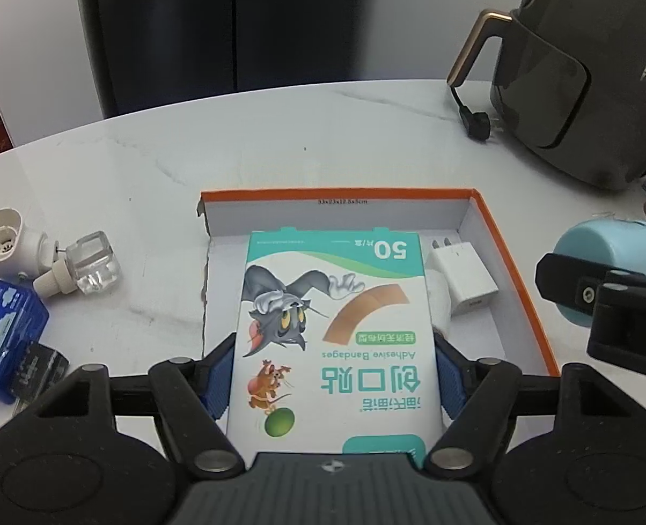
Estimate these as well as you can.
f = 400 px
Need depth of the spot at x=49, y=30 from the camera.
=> 77.4 centimeters
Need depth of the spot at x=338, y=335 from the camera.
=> 12.8 centimeters
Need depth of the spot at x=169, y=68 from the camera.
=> 106.6 centimeters
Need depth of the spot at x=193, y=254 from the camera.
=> 31.4 centimeters
